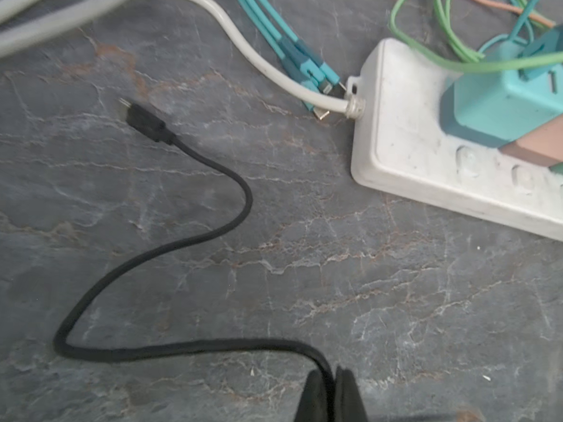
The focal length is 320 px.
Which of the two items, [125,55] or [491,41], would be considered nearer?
[125,55]

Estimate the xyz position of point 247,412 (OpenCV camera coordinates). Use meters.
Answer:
(-0.013, 0.082, 0.148)

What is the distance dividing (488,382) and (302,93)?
0.190m

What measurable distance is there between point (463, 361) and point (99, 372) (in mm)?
180

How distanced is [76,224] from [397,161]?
0.148 meters

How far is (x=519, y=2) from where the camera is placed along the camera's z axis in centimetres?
25.7

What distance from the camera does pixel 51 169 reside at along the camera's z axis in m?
0.154

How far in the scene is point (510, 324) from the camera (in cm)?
18.5

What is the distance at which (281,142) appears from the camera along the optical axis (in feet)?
0.587

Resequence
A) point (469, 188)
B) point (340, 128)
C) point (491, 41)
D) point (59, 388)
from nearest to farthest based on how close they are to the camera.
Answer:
point (59, 388) → point (469, 188) → point (340, 128) → point (491, 41)

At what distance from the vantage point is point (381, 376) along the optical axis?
162 mm

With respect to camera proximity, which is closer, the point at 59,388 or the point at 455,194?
the point at 59,388

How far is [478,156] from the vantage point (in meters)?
0.169

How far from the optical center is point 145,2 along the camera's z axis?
0.591 ft

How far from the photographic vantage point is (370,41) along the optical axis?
8.24 inches

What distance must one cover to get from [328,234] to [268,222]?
3.3cm

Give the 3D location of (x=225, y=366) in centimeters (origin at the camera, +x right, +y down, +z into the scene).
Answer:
(-2.3, 6.4, 15.0)

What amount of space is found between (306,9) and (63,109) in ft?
0.475

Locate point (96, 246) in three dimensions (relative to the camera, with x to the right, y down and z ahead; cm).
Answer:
(-7.6, 1.4, 15.1)

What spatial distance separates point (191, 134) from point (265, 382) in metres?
0.117

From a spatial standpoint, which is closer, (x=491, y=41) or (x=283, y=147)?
(x=283, y=147)

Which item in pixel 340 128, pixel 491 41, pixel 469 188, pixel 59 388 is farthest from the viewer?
pixel 491 41

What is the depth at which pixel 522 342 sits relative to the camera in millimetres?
184
